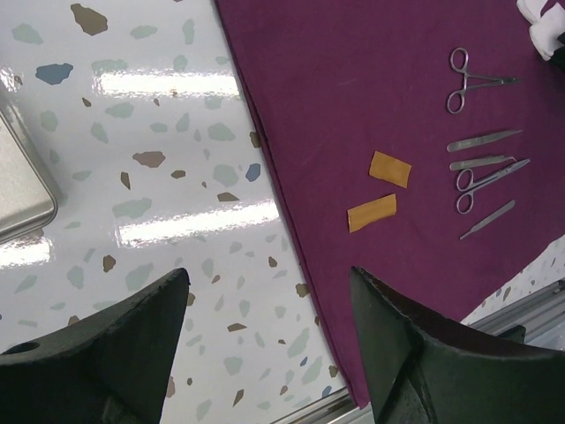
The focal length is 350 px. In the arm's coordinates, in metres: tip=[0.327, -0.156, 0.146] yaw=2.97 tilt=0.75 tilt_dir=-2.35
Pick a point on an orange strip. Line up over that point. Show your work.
Orange strip: at (377, 209)
Going straight down, the gripper lands at: (191, 208)
Offset right in the image ≈ 0.188 m
Offset up in the image ≈ -0.021 m
Image right, in the arm's axes = (cos(yaw), sin(yaw)) = (cos(2.97), sin(2.97)) = (-0.985, 0.171)
Image up, in the arm's axes = (-sin(yaw), cos(yaw)) = (-0.171, -0.985)
Move = offset right × image right + offset up × image up = 0.188 × (-0.985, 0.171) + (-0.021) × (-0.171, -0.985) = (-0.182, 0.053) m
Target = tip + move = (0.327, -0.156) + (-0.182, 0.053) = (0.145, -0.103) m
Distance to move = √((-0.182)² + 0.053²) = 0.190 m
Lined up before moving (within 0.02 m)? 0.190 ≥ 0.02, so no
